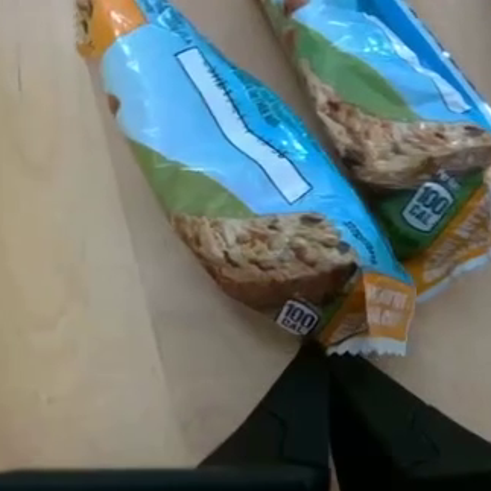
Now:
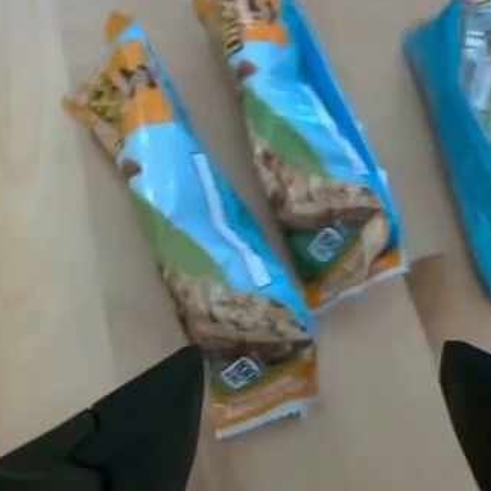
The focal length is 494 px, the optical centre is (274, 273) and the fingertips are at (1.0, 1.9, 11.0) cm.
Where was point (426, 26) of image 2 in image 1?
out of view
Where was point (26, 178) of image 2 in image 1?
[49, 173]
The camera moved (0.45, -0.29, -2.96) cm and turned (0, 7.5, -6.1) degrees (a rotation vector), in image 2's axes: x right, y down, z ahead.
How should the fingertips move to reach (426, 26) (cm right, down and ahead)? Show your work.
In image 1: out of view, so can't triangulate
Estimated depth ≈ 16.5 cm
Right of the camera = (x - centre x) · depth / focal length = (426 - 274) · 16.5 / 494 = 5.1 cm
Down from the camera = (y - centre y) · depth / focal length = (26 - 273) · 16.5 / 494 = -8.2 cm
Offset = (right, down, depth) - fingertips = (5.1, -8.2, 16.5) - (1.0, 1.9, 11.0) = (4.1, -10.1, 5.5) cm
Between the fingers? no
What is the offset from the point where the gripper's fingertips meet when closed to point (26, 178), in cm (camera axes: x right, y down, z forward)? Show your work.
In image 1: (49, 173)
Lens distortion: small
With the camera's turn undone = (49, 173) rotated by (0, -7.5, 6.1) degrees = (-21, 137)
Shift in x = -21 - 26 = -47 px
Pixels from centre = -21 - 274 = -295 px
Depth = (focal length · move right - pixels from centre · move ahead) / shift = (494 · 0.45 - (-295) · (-2.96)) / (-47) = (222.3 - 873.2) / (-47) = -650.9 / (-47) = 13.8 cm
Right of the camera = (x - centre x) · depth / focal length = (26 - 274) · 13.8 / 494 = -6.9 cm
Down from the camera = (y - centre y) · depth / focal length = (178 - 273) · 13.8 / 494 = -2.7 cm
Offset = (right, down, depth) - fingertips = (-6.9, -2.7, 13.8) - (1.0, 1.9, 11.0) = (-7.9, -4.6, 2.8) cm
Between the fingers? no
